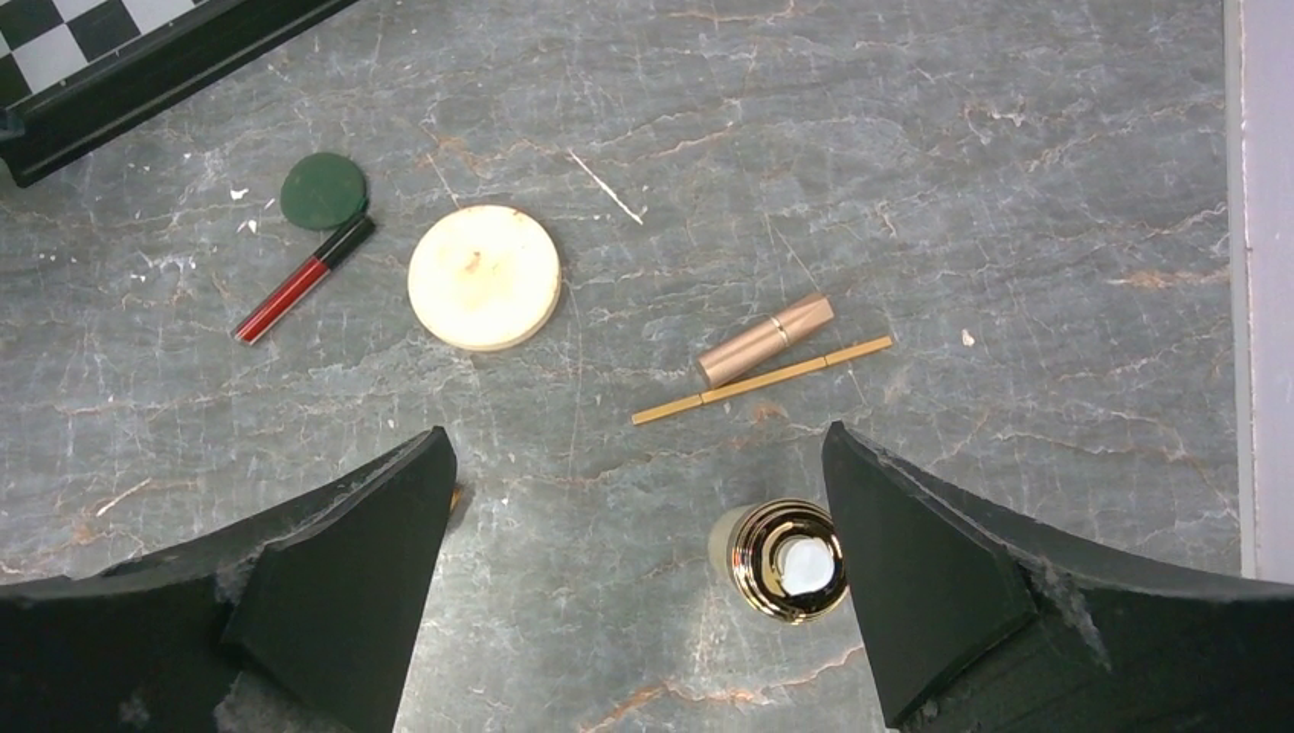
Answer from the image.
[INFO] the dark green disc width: 2.1 inches.
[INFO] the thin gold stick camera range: 14.7 inches.
